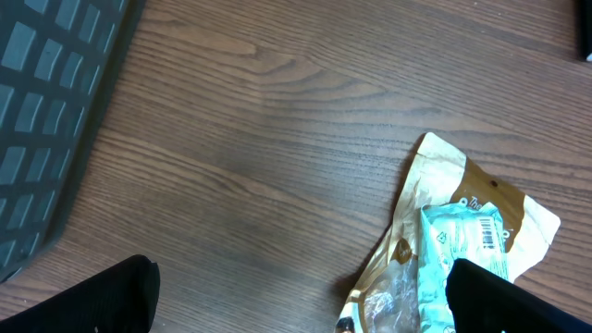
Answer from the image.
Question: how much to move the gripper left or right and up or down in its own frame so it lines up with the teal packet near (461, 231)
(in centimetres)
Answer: 13.1cm to the right, 7.8cm down

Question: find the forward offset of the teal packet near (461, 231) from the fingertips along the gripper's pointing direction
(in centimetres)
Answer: 12.0cm

